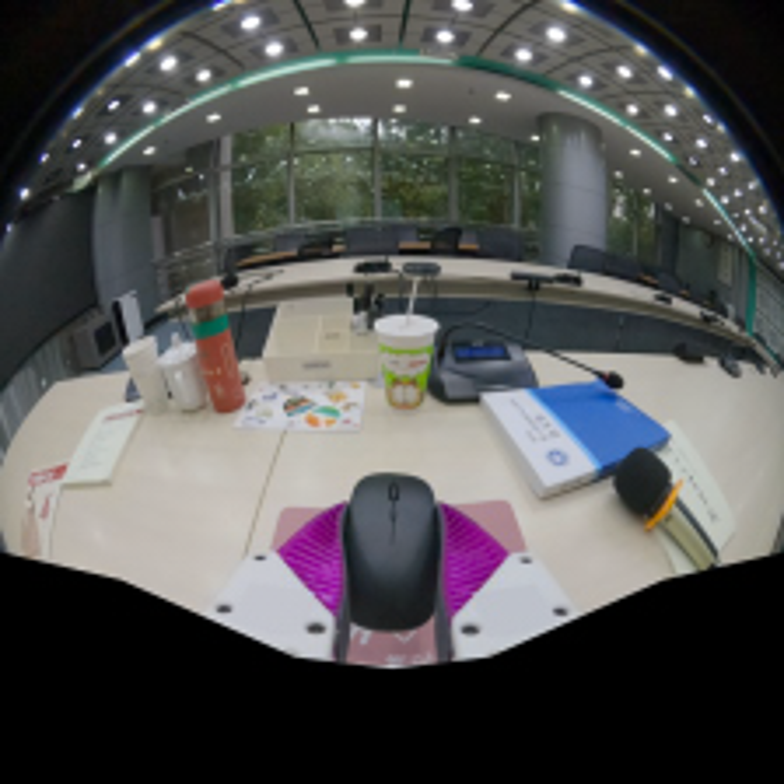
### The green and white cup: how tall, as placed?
Its top is 134 millimetres up.

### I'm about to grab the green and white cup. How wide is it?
Something like 64 millimetres.

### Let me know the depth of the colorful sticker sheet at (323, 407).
Roughly 491 millimetres.

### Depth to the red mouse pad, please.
It's roughly 301 millimetres from the lens.

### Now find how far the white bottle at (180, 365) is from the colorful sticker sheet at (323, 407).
That's roughly 262 millimetres.

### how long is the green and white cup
137 millimetres.

